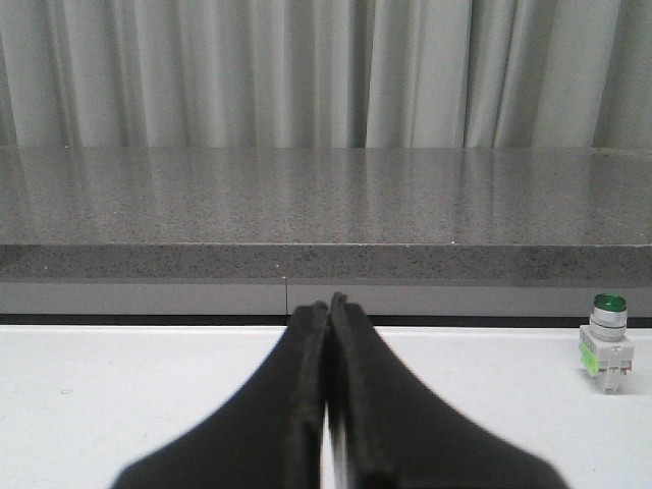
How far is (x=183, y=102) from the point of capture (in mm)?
1145

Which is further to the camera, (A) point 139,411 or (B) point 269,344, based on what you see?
(B) point 269,344

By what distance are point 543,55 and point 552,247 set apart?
746 mm

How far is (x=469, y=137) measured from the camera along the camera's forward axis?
1.115 meters

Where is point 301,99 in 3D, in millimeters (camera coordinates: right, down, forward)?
(-58, -273, 1116)

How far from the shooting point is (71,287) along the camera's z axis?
0.553 metres

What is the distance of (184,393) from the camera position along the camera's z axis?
0.448 meters

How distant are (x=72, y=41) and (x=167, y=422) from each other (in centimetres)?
96.2

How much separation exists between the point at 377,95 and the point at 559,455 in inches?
33.10

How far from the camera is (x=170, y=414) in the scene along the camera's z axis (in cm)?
42.1

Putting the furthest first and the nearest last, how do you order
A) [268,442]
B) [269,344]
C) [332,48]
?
1. [332,48]
2. [269,344]
3. [268,442]

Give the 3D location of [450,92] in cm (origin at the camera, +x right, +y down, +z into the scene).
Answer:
(26.5, -27.7, 107.1)

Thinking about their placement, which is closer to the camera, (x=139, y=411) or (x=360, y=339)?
(x=360, y=339)

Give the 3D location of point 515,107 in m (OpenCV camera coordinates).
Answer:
(0.413, -0.250, 1.097)

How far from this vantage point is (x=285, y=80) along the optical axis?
108.2 centimetres

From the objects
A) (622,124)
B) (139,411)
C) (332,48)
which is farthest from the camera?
(622,124)

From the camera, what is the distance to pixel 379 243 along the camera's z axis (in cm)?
52.4

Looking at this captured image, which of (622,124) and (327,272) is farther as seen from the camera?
(622,124)

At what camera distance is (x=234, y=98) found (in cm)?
112.0

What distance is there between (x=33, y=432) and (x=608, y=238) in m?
0.561

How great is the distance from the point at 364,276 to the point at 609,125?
3.020 feet

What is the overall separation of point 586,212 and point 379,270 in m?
0.277

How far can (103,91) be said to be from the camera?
113.7cm
